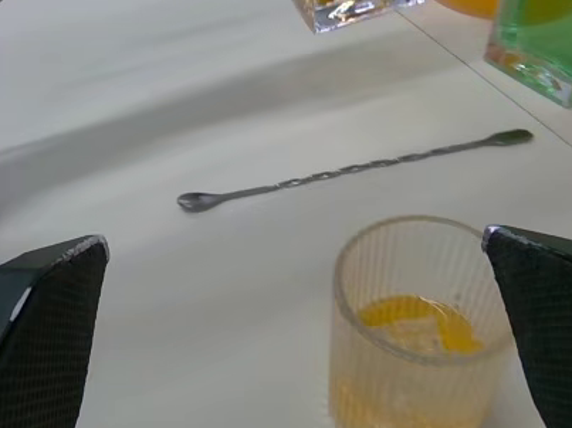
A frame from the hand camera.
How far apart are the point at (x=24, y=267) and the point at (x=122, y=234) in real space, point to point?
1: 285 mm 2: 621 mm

1

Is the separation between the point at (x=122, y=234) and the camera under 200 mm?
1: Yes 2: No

2

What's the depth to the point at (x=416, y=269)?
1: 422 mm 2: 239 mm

2

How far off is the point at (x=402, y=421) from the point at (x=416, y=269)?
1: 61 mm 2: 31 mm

1

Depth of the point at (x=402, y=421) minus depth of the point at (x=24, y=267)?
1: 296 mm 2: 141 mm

2

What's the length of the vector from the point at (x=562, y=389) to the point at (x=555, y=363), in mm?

4 mm

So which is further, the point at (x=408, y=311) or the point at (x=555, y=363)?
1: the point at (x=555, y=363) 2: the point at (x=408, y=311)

2

